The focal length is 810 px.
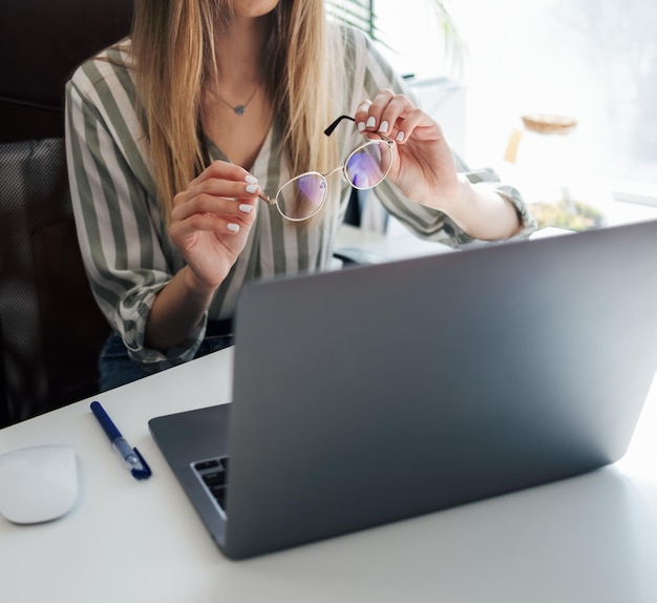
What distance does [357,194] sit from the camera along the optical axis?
7.03 ft

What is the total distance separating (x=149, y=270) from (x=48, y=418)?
14.0 inches

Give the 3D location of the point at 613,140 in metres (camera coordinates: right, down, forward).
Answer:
(0.80, -0.45, 2.29)

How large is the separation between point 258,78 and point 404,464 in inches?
29.7

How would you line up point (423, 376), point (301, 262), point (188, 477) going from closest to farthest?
point (423, 376) → point (188, 477) → point (301, 262)

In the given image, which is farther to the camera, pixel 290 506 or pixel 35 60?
pixel 35 60

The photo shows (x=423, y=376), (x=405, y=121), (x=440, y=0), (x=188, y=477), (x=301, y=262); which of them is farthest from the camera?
(x=440, y=0)

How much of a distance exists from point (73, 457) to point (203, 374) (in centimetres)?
18

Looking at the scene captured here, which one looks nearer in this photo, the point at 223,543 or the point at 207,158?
the point at 223,543

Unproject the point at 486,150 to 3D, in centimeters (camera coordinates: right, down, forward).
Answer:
(50, -47, 255)

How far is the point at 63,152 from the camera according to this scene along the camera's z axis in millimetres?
1096

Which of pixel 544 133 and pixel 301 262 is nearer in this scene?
pixel 301 262

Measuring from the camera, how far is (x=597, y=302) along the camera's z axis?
0.55 m

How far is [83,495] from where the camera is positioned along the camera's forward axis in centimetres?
63

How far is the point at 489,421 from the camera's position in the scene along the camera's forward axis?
0.57m

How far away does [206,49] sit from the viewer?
1.09 m

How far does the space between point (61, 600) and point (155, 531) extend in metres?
0.08

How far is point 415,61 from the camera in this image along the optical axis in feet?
7.87

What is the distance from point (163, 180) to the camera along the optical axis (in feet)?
3.50

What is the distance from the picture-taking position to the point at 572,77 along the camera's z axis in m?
2.32

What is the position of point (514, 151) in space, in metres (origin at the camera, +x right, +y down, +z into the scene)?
(0.50, -0.40, 2.17)

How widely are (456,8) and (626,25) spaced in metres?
0.49

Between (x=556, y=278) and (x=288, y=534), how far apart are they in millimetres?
247
